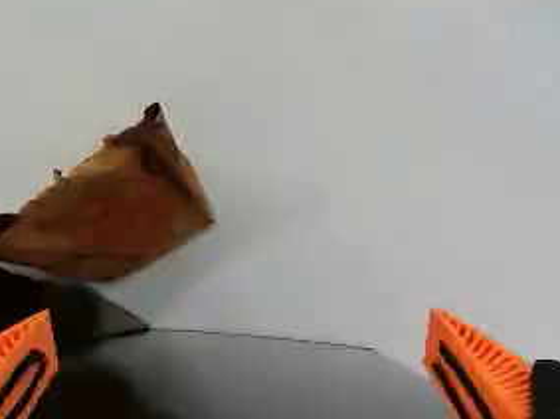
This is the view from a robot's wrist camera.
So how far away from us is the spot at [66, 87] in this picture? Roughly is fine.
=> around 1143 millimetres
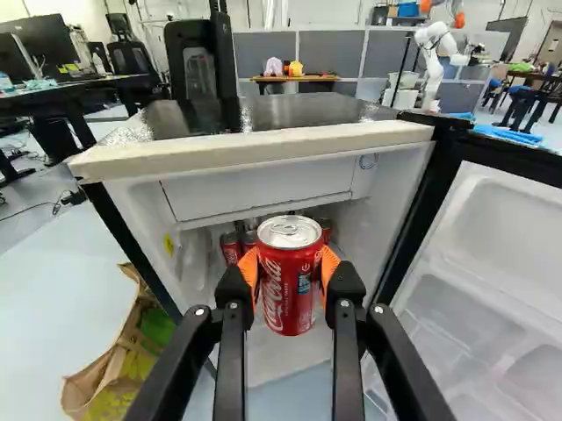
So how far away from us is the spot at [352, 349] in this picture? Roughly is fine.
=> around 101 millimetres
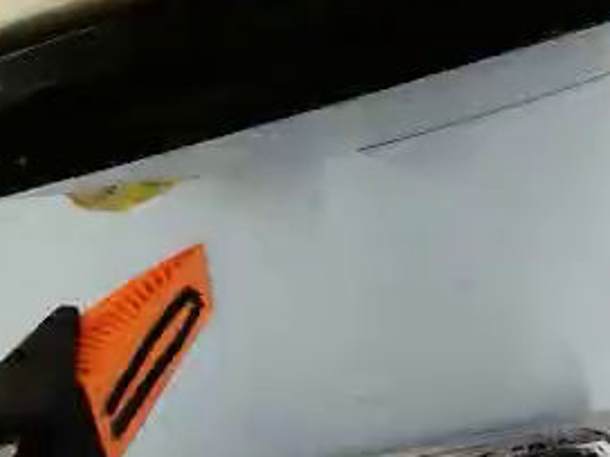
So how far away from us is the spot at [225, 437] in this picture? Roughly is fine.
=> around 1091 millimetres
